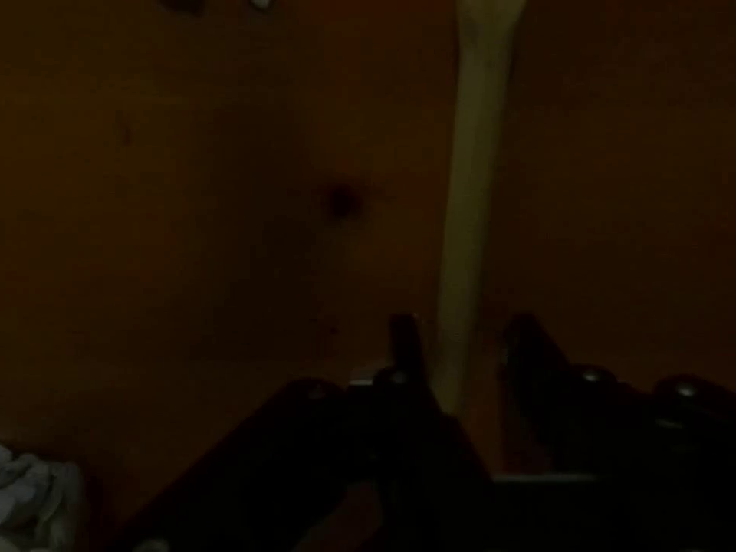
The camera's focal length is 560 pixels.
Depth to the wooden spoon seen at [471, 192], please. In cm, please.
The wooden spoon seen at [471, 192] is at a depth of 15.6 centimetres.
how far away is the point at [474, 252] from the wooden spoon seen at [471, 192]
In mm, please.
The estimated distance from the point at [474, 252] to the wooden spoon seen at [471, 192] is 18 millimetres.
